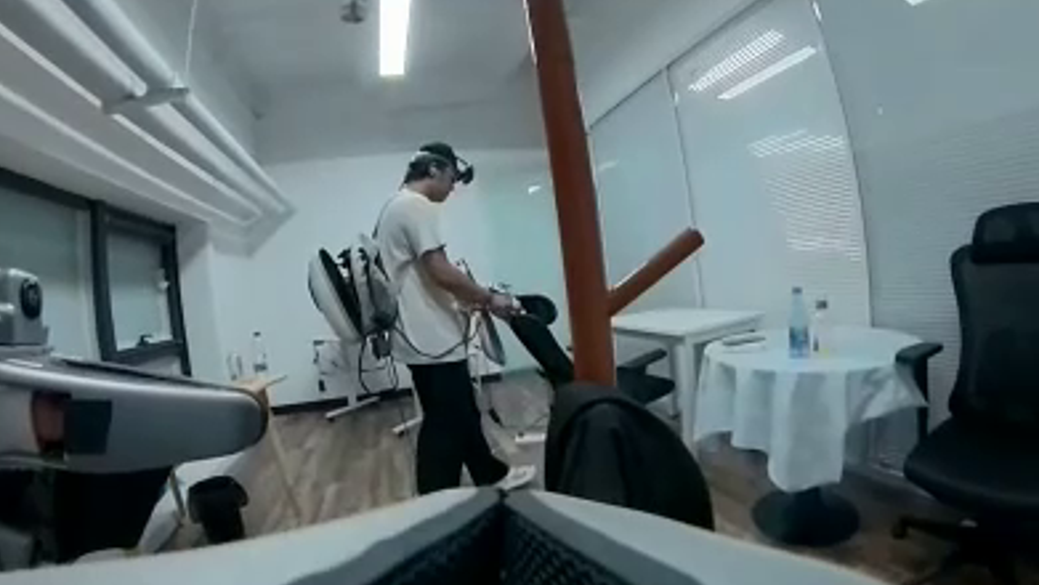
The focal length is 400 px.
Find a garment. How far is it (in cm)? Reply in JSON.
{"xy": [410, 227], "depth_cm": 156.3}
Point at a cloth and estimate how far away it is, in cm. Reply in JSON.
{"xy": [787, 408], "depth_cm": 101.6}
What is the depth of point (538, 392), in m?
3.75
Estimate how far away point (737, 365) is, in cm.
118.5
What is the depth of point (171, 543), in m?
1.43
